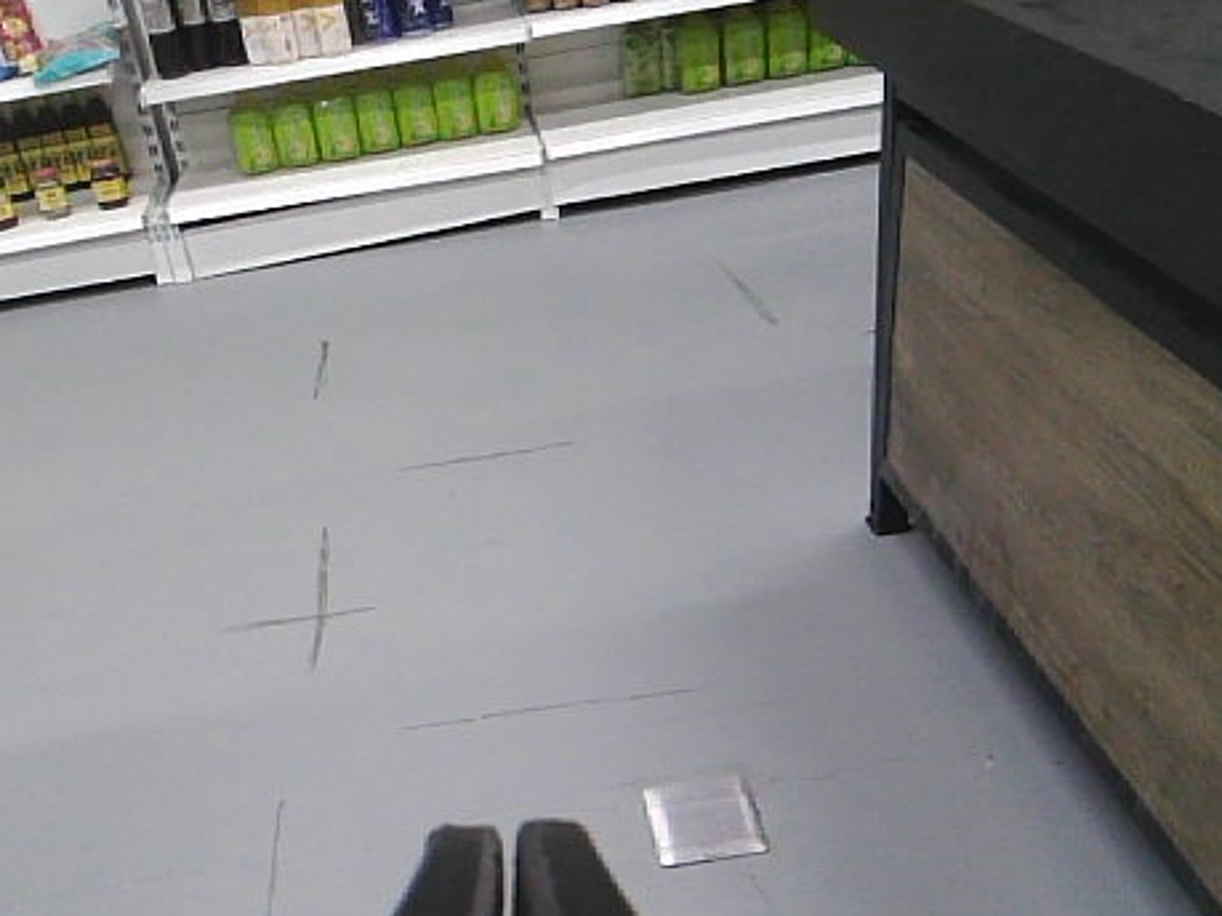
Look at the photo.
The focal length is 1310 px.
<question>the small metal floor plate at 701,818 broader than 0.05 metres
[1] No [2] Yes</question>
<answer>[2]</answer>
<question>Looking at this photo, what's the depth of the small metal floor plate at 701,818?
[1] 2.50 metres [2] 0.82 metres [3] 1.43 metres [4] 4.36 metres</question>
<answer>[3]</answer>
